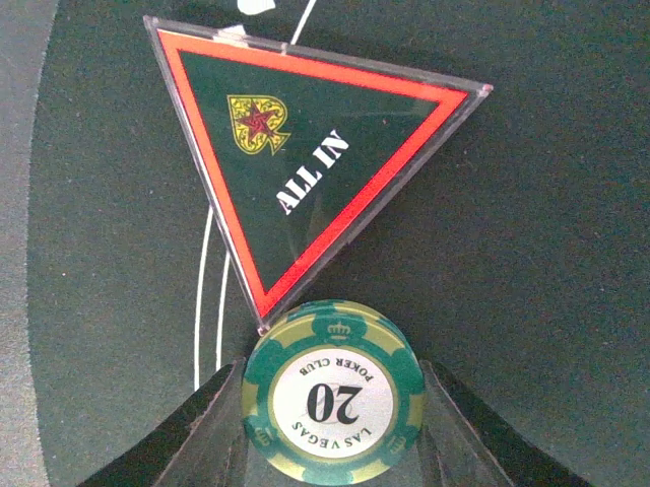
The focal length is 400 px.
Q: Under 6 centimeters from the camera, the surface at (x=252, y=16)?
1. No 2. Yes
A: 1
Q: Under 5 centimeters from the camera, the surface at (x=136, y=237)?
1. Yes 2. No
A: 2
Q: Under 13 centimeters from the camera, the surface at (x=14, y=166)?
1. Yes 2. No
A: 1
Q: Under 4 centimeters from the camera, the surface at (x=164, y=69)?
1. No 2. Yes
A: 1
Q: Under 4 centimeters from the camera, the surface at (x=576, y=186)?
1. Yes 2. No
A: 2
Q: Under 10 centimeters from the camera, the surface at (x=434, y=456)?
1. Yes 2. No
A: 1
